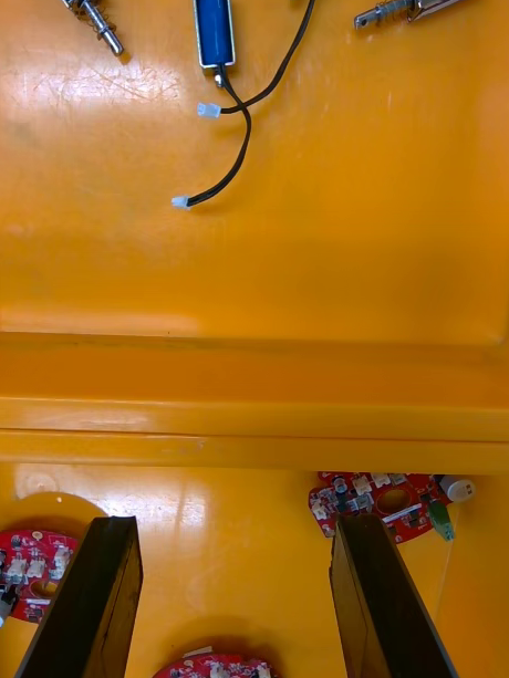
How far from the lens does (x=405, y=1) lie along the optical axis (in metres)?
0.18

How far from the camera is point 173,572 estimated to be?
276 mm

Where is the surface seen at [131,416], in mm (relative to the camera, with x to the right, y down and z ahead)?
(-50, 31, 174)

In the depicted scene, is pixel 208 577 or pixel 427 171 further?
pixel 208 577

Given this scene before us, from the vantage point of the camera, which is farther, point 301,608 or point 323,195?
point 301,608

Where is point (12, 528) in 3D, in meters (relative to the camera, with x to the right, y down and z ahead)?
(-0.146, 0.114, 0.258)

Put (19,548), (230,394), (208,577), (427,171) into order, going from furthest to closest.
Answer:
1. (208,577)
2. (19,548)
3. (427,171)
4. (230,394)

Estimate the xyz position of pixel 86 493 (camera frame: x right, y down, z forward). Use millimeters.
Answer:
(-99, 91, 255)

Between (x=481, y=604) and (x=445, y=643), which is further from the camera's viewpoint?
(x=445, y=643)

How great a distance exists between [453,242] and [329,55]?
0.11 m

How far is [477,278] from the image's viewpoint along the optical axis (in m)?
0.23

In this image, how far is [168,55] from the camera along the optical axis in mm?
188

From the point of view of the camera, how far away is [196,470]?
25.4 centimetres

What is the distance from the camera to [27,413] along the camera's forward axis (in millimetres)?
172

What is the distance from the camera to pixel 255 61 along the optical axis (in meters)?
0.19

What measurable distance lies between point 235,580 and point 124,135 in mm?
267

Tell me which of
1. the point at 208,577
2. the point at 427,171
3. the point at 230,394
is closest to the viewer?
the point at 230,394

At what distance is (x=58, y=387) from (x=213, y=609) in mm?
200

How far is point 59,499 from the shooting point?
0.837 ft

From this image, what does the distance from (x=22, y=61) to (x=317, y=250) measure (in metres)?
0.16

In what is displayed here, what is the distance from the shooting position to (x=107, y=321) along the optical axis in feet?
0.74

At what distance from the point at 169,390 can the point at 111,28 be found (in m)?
0.16

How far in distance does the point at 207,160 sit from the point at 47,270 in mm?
99
